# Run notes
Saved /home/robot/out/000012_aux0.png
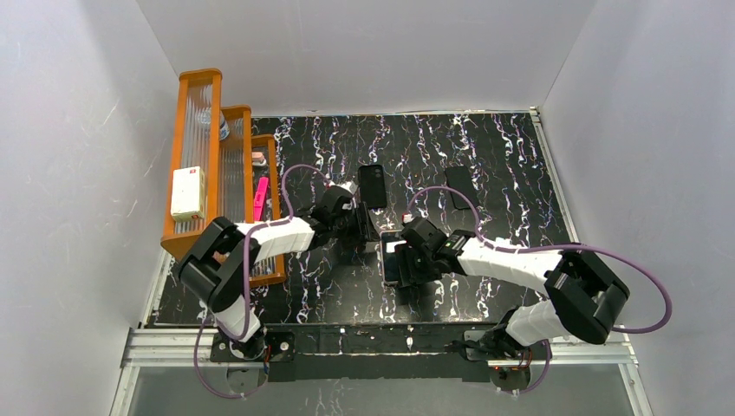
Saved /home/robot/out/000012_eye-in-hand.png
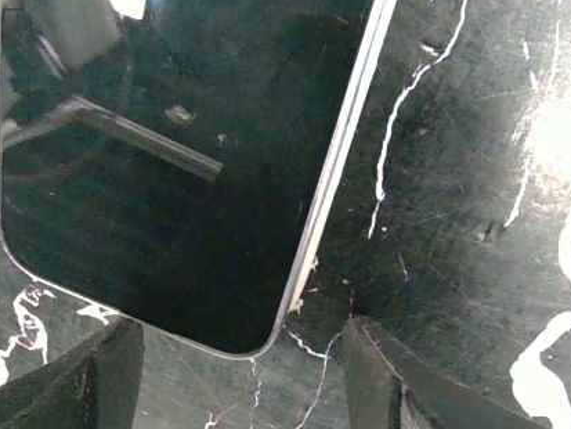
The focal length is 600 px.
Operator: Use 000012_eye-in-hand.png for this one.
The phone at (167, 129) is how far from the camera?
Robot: 11.5 cm
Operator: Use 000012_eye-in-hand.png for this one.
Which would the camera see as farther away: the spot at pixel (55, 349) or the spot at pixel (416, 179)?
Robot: The spot at pixel (55, 349)
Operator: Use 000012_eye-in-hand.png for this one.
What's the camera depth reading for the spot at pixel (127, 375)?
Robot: 12.5 cm
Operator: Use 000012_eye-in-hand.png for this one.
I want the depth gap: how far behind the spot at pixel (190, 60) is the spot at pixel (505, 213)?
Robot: 2.0 cm
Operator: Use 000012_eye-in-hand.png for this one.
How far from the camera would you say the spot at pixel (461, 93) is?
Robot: 11.9 cm
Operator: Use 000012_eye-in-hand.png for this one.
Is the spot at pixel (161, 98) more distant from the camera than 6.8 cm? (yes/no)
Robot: Yes
